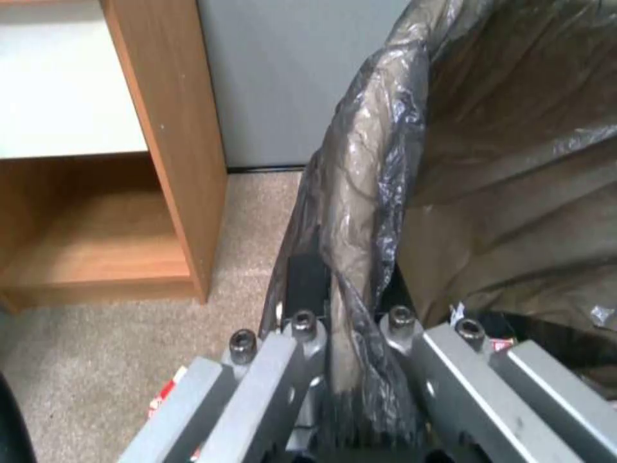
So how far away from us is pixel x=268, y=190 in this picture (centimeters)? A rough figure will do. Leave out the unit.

83

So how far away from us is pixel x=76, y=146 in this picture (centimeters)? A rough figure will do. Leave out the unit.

42

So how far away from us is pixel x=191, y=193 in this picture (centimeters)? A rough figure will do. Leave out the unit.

57

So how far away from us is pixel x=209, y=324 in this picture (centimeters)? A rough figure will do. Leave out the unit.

62

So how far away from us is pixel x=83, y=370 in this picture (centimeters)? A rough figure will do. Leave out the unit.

57

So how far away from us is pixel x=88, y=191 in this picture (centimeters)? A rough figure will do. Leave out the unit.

73

